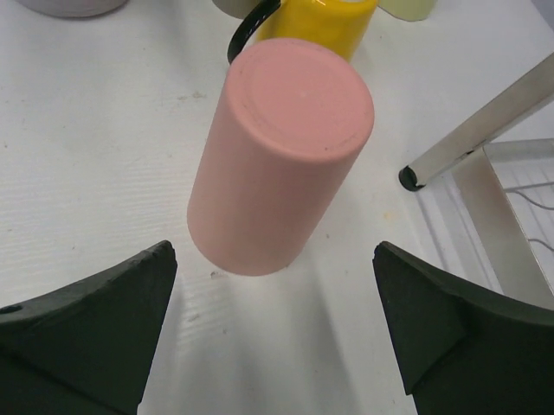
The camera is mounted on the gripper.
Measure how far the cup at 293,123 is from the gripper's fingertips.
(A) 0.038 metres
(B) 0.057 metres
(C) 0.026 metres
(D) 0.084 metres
B
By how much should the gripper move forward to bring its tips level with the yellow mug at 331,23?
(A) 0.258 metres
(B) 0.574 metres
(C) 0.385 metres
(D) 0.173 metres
D
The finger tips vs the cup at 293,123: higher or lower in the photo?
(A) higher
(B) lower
B
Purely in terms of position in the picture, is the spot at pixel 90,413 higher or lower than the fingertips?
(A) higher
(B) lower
B
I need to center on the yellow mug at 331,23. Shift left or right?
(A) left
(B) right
B
